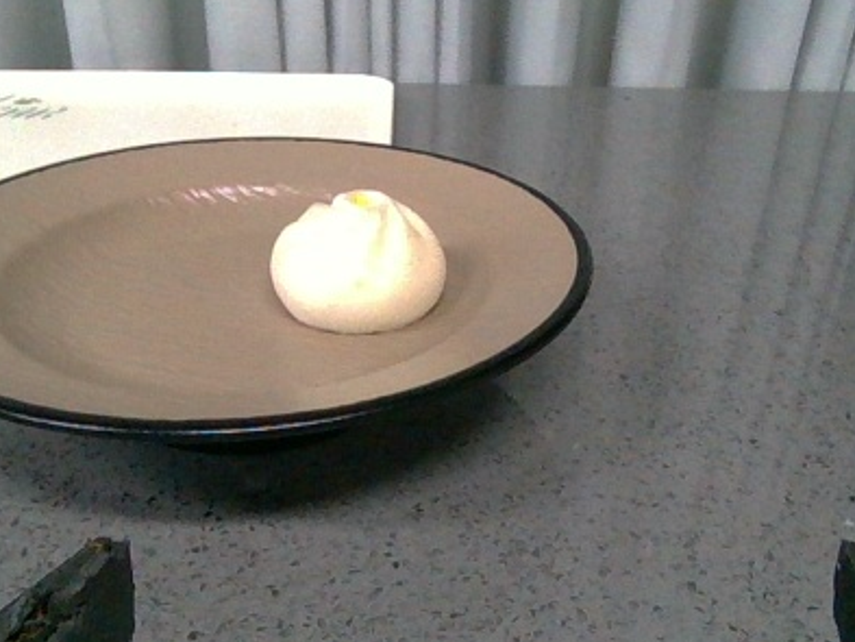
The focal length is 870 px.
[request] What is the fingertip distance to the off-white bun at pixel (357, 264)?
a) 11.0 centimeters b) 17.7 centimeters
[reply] b
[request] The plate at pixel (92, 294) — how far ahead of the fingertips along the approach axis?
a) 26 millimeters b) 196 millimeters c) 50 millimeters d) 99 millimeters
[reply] b
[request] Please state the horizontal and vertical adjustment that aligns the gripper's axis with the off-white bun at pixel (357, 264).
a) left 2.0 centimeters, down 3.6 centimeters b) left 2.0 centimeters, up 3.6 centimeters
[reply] a
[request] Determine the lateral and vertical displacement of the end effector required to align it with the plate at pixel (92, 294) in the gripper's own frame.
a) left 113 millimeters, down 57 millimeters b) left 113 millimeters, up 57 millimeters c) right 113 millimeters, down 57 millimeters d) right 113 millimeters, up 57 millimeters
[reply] a
